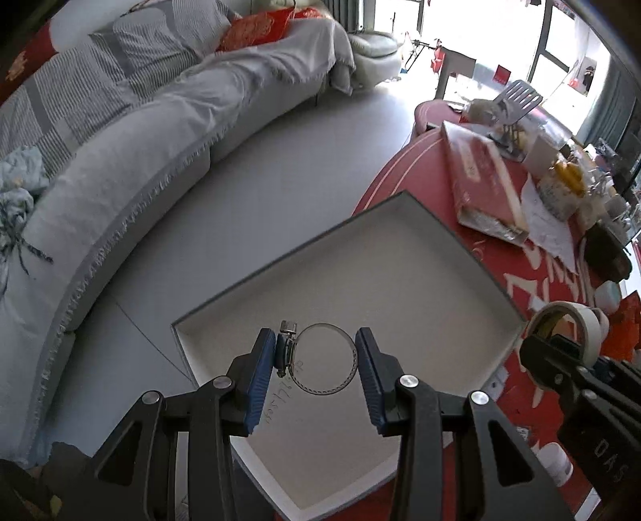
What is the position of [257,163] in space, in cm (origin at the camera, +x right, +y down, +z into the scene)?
(-25.8, -50.2, 101.6)

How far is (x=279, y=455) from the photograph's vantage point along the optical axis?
0.544 ft

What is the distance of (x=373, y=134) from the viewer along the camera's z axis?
1.153m

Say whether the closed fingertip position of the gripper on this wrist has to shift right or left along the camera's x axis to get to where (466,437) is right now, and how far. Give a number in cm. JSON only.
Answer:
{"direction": "right", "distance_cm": 4.8}

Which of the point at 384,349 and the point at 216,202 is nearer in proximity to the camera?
the point at 384,349

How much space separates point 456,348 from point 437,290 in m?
0.064

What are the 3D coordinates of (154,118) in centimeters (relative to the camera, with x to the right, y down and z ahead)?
(-45.0, -43.9, 48.3)

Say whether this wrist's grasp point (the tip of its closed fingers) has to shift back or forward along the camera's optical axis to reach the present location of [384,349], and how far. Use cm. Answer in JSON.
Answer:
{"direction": "forward", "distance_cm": 7.8}

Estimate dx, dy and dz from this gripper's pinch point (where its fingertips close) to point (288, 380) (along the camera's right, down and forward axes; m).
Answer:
(-0.022, 0.056, 0.066)

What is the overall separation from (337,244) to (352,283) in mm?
48

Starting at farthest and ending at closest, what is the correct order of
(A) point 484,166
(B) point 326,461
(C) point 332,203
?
(C) point 332,203, (A) point 484,166, (B) point 326,461

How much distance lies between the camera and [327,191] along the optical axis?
36.60 inches

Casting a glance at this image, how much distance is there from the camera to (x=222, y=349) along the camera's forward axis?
0.692 ft

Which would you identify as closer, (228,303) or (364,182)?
(228,303)

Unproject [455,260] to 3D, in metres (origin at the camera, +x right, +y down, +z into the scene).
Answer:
(0.156, -0.015, 0.240)

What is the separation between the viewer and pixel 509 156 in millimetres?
378

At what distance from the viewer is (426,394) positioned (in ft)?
0.220

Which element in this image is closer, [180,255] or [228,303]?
[228,303]

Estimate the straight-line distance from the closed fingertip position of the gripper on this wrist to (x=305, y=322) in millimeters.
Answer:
93

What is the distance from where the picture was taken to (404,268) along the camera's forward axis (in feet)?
0.810

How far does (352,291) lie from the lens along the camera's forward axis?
0.236 metres

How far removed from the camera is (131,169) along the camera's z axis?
1.551ft

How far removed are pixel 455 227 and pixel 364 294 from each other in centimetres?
16.2

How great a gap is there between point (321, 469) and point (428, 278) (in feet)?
0.698

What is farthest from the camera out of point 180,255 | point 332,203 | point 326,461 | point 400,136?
point 400,136

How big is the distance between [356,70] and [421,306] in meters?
1.530

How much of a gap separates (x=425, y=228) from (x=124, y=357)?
0.896 metres
